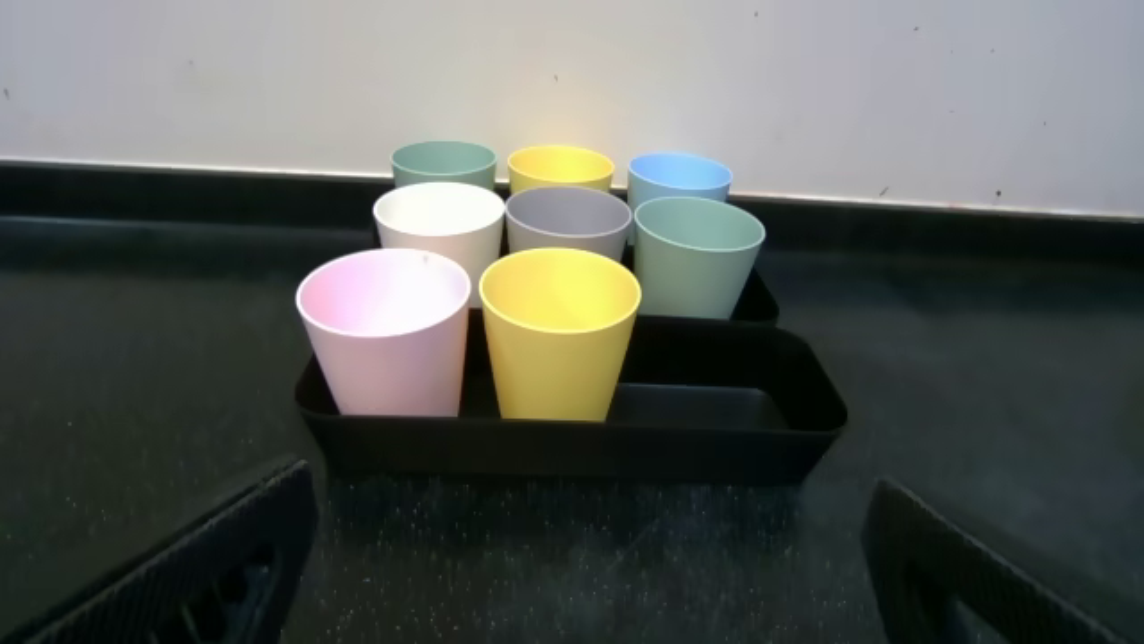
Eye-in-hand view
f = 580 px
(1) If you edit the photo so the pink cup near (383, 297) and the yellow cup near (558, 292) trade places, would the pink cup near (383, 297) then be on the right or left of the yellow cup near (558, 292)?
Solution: Right.
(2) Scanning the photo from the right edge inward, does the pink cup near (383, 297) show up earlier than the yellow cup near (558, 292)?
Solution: No.
